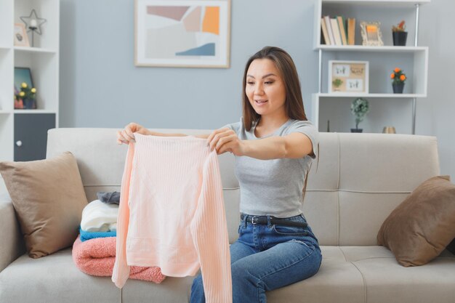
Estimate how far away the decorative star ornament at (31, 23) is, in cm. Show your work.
Opposite edges: (20, 16), (41, 34)
Real size: about 18.6 cm
Size in pixels = sqrt((41 - 20)^2 + (34 - 16)^2) = 28 px
Focal length: about 610 px
Distance from the camera = focal length * real size / size in pixels = 610 * 18.6 / 28 = 405.2 cm
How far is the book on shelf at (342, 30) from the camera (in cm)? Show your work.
Opposite edges: (339, 16), (345, 44)
Real size: about 19.6 cm
Size in pixels = sqrt((345 - 339)^2 + (44 - 16)^2) = 29 px
Distance from the camera = focal length * real size / size in pixels = 610 * 19.6 / 29 = 412.3 cm
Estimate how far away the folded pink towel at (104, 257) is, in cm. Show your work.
Opposite edges: (72, 258), (159, 268)
Real size: about 29.9 cm
Size in pixels = sqrt((159 - 72)^2 + (268 - 258)^2) = 88 px
Distance from the camera = focal length * real size / size in pixels = 610 * 29.9 / 88 = 207.3 cm
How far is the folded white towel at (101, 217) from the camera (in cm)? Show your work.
Opposite edges: (81, 215), (117, 215)
Real size: about 13.5 cm
Size in pixels = 117 - 81 = 36 px
Distance from the camera = focal length * real size / size in pixels = 610 * 13.5 / 36 = 228.8 cm
